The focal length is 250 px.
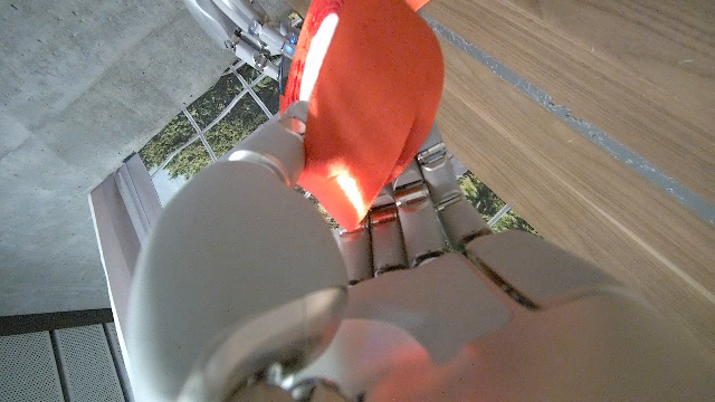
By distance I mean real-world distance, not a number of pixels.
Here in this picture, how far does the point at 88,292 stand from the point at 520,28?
175.4 cm

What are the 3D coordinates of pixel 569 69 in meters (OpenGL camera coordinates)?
(0.244, 0.143, -0.280)

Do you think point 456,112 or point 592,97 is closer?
point 592,97

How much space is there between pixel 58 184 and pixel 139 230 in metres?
0.36

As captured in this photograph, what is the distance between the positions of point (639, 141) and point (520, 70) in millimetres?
147

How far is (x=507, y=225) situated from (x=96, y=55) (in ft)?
3.62

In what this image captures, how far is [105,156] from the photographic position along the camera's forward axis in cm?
83.4

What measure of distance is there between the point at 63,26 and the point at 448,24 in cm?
87.3

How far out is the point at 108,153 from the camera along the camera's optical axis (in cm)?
83.3

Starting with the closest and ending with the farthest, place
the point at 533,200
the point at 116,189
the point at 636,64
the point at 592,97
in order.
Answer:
the point at 636,64 < the point at 592,97 < the point at 533,200 < the point at 116,189

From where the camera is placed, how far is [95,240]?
1.01m

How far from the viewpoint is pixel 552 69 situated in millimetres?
295

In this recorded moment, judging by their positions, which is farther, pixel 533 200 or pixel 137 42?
pixel 137 42

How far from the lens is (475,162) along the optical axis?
546 millimetres

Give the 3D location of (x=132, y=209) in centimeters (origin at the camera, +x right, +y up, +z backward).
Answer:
(-66.0, -0.5, -74.7)

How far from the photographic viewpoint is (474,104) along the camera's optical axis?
436 mm

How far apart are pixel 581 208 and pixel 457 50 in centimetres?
30.0

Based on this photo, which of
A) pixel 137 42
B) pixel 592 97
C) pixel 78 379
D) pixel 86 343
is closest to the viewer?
pixel 592 97

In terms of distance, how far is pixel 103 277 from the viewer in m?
1.15

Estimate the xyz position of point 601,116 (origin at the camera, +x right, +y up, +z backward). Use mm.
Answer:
(285, 96, -284)

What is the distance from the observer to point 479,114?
0.44m

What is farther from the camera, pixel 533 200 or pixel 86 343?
pixel 86 343

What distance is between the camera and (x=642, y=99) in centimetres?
24.5
